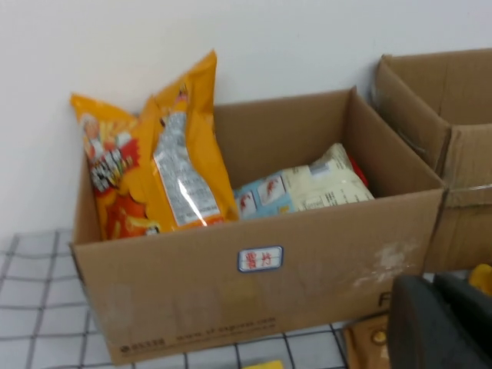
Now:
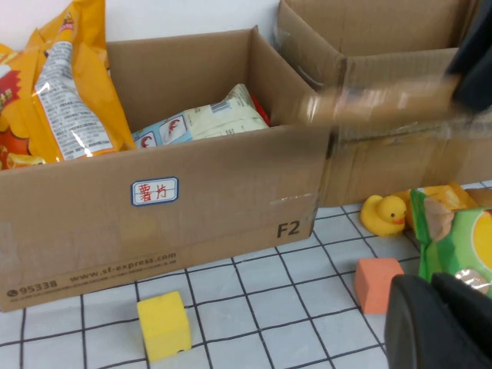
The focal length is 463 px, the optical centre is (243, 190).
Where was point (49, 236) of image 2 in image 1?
[161, 298]
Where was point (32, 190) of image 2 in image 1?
[151, 257]
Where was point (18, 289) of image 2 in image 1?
[130, 345]
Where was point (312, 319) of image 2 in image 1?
out of view
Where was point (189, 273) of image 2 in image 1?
[288, 338]
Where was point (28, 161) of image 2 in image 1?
[144, 224]
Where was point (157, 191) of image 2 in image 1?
[263, 258]
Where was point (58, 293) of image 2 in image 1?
[164, 350]
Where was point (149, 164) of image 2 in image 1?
[257, 234]
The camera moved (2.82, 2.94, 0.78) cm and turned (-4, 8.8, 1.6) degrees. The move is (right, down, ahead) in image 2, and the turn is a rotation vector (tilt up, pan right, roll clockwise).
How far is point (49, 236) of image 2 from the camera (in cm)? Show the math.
Match in image 1: (161, 298)
Lens distortion: small
Corrected for the turn = (161, 298) rotated by (4, -8.8, -1.6) degrees = (89, 271)
Shift in x = 89 - 49 = 40 px
Pixels from centre = 89 - 243 = -154 px
Depth = (focal length · move right - pixels from centre · move ahead) / shift = (463 · 2.82 - (-154) · 0.78) / 40 = (1305.66 - (-120.12)) / 40 = 1425.78 / 40 = 35.6 cm
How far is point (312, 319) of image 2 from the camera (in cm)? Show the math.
Match in image 1: out of view, so can't triangulate
Estimated depth ≈ 42.2 cm
